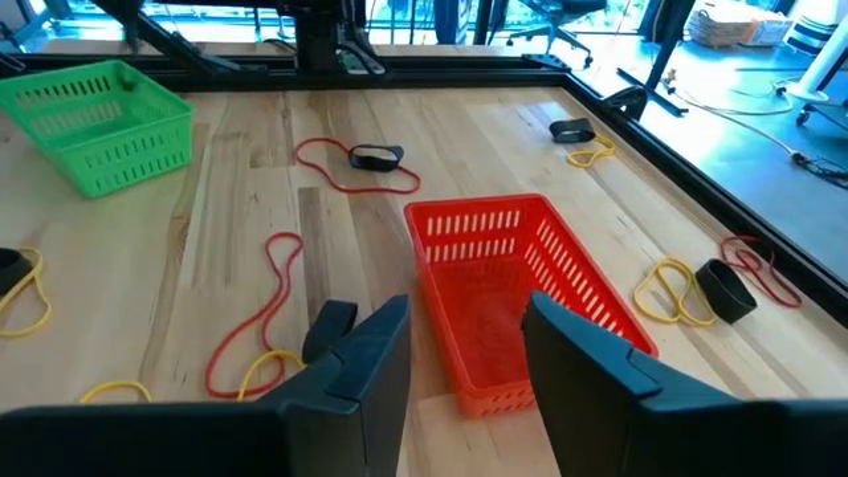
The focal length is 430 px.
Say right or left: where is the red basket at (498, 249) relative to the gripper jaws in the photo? right
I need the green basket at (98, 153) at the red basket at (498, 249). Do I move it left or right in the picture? right
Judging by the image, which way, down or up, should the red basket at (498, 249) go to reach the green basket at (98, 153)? up
